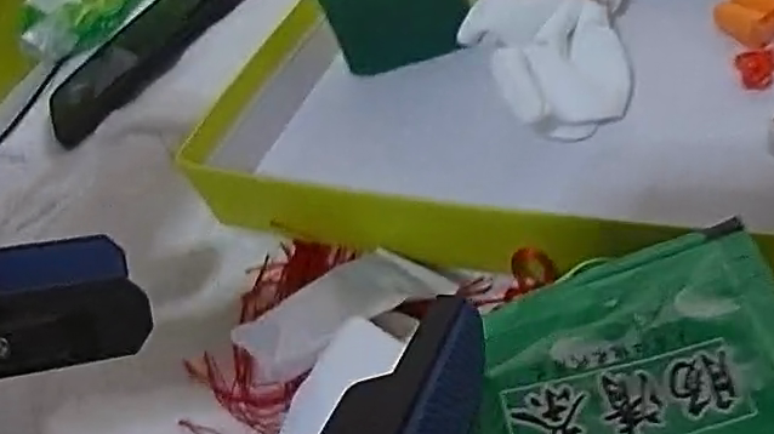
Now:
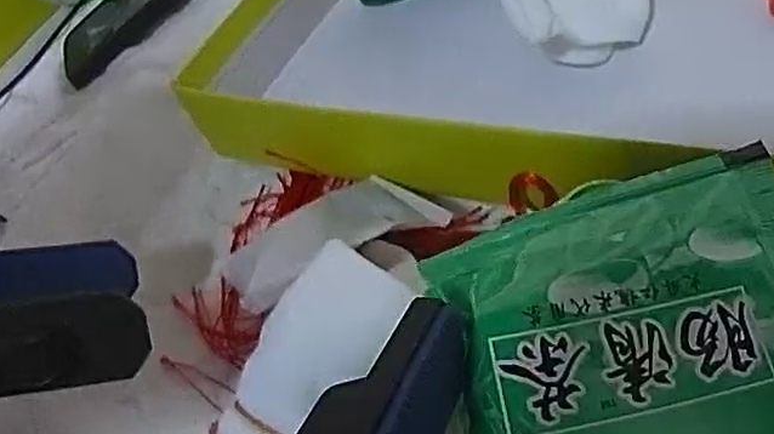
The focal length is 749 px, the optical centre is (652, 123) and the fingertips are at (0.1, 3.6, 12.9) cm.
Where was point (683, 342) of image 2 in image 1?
[671, 388]
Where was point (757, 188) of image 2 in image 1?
[735, 254]
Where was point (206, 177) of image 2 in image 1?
[209, 245]
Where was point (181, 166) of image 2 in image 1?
[182, 233]
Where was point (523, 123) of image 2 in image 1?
[518, 202]
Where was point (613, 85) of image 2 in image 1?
[599, 161]
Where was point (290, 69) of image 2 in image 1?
[284, 140]
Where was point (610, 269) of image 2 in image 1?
[606, 330]
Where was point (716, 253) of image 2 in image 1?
[699, 311]
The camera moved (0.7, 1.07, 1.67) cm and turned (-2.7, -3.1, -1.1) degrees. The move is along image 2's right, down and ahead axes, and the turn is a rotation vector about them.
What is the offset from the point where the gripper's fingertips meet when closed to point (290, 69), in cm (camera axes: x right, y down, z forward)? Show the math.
Match in image 1: (284, 140)
Lens distortion: significant, but it mostly cancels in the depth
With the camera's turn undone = (284, 140) rotated by (2.7, 3.1, 1.1) degrees = (333, 98)
Disparity in x = 333 - 290 = 43 px
Pixels from centre = 333 - 652 = -319 px
Depth = (focal length * move right - pixels from centre * move ahead) / disparity = (749 * 0.7 - (-319) * 1.67) / 43 = (524.3 - (-532.73)) / 43 = 1057.03 / 43 = 24.6 cm
Right of the camera ~ -12.9 cm
Down from the camera ~ -1.9 cm
From the fingertips = (right, down, depth) - fingertips = (-12.9, -1.9, 24.6) - (0.1, 3.6, 12.9) = (-13.0, -5.5, 11.7) cm
Between the fingers? no
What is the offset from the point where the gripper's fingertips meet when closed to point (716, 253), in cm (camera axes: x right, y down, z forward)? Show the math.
Match in image 1: (699, 311)
Lens distortion: too large to triangulate
Estimated depth ~ 12.2 cm
Right of the camera = (x - centre x) * depth / focal length = (716 - 652) * 12.2 / 749 = 1.0 cm
Down from the camera = (y - centre y) * depth / focal length = (253 - 123) * 12.2 / 749 = 2.1 cm
From the fingertips = (right, down, depth) - fingertips = (1.0, 2.1, 12.2) - (0.1, 3.6, 12.9) = (0.9, -1.5, -0.7) cm
Between the fingers? maybe
